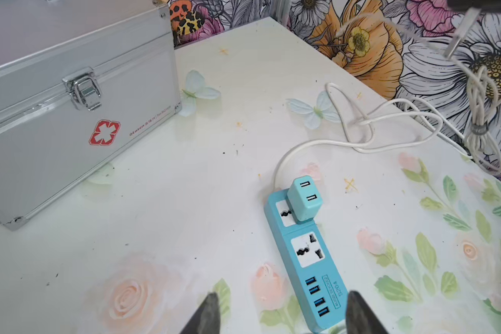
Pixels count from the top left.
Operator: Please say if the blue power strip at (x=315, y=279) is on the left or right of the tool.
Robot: I'd say right.
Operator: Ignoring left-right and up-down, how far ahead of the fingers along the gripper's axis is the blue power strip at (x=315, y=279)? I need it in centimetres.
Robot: I'd say 15.0 cm.
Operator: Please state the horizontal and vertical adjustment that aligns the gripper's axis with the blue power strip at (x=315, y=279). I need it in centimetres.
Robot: Shift 3.5 cm to the right and 16.3 cm down.
